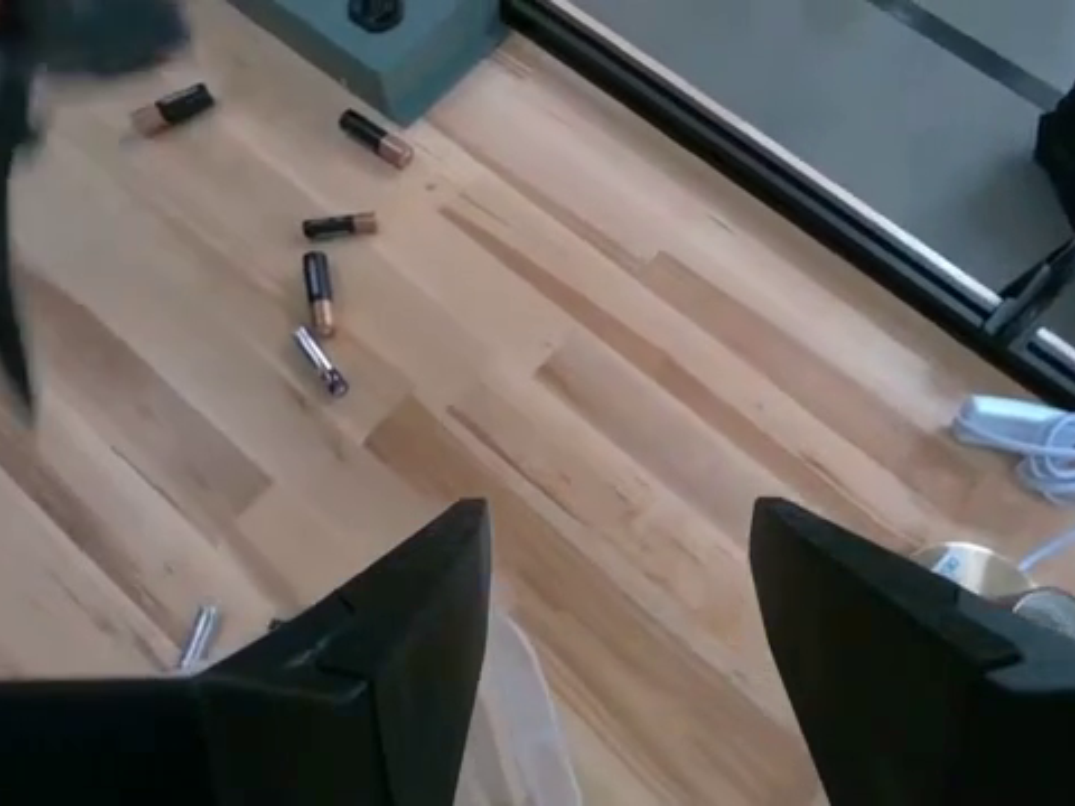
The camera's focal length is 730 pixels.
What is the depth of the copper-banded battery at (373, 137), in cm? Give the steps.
Real size: about 5.3 cm
Edges: (340, 118), (411, 160)
Apparent size = sqrt((411 - 340)^2 + (160 - 118)^2) = 82 px
Depth = focal length * real size / apparent size = 730 * 5.3 / 82 = 47.2 cm
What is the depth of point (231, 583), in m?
0.368
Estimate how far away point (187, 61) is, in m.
0.473
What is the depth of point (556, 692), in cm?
36.1
